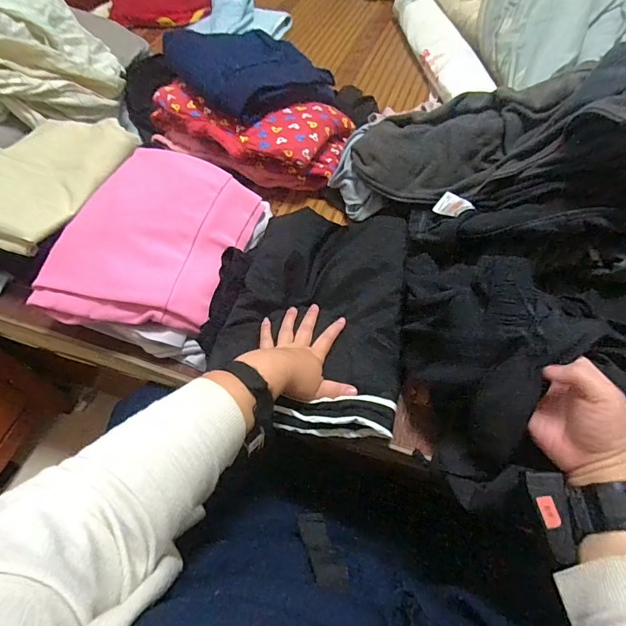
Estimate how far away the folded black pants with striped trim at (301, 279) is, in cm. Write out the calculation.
Opposite edges: (306, 208), (306, 435)
Real span ≈ 31.1 cm
Span in the image = 435 − 208 = 227 px
Focal length ≈ 400 px
Distance from the camera = focal length × real span ÷ span in the image = 400 × 31.1 ÷ 227 = 54.8 cm
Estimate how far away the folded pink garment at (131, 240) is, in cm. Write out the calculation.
Opposite edges: (177, 152), (78, 324)
Real span ≈ 28.5 cm
Span in the image = √((177 − 78)² + (324 − 152)²) = 198 px
Distance from the camera = focal length × real span ÷ span in the image = 400 × 28.5 ÷ 198 = 57.6 cm
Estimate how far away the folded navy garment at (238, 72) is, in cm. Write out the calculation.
Opposite edges: (175, 76), (333, 76)
Real span ≈ 29.7 cm
Span in the image = 333 − 175 = 158 px
Distance from the camera = focal length × real span ÷ span in the image = 400 × 29.7 ÷ 158 = 75.2 cm
